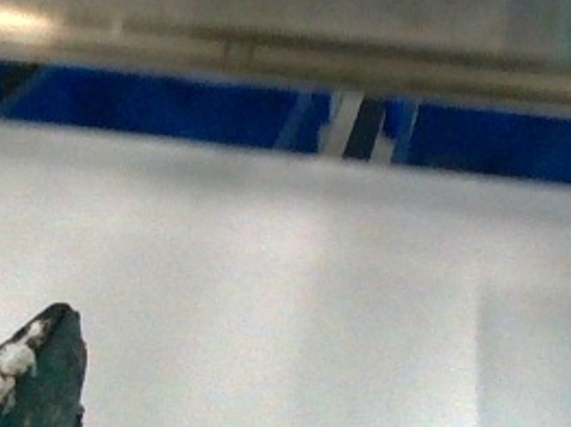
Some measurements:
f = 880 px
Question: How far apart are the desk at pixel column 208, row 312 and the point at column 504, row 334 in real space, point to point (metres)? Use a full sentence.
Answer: The point at column 504, row 334 lies at a distance from the desk at pixel column 208, row 312 of about 0.149 m.

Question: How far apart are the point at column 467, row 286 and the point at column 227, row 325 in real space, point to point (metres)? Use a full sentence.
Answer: The point at column 227, row 325 lies at a distance from the point at column 467, row 286 of about 0.125 m.

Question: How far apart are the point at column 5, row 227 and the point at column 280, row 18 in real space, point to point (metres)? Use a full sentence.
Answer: The point at column 280, row 18 lies at a distance from the point at column 5, row 227 of about 0.198 m.

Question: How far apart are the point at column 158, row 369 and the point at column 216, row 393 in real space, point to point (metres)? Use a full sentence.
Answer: The point at column 216, row 393 lies at a distance from the point at column 158, row 369 of about 0.032 m.

